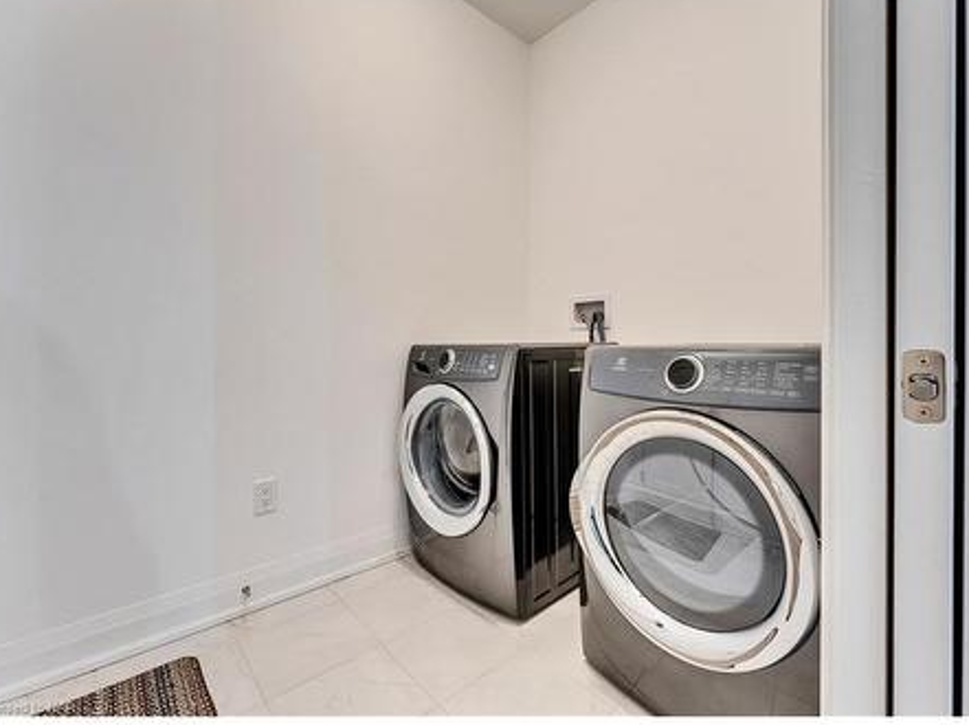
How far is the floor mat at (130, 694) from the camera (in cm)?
103.6
